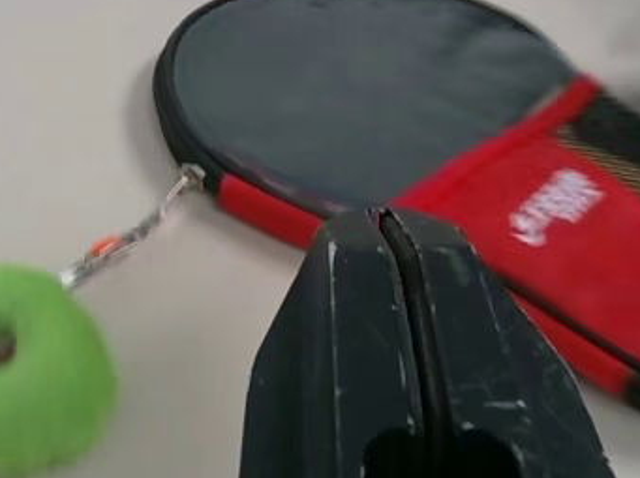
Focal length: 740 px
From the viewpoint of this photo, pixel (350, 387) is 6 cm away.
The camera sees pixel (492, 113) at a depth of 32 cm.
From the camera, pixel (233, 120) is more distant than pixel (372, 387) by 24 cm.
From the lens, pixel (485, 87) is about 33 cm away.
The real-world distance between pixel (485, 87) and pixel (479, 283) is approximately 27 cm.
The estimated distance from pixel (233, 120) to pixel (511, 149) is 11 cm.
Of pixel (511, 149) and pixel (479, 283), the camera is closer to pixel (479, 283).
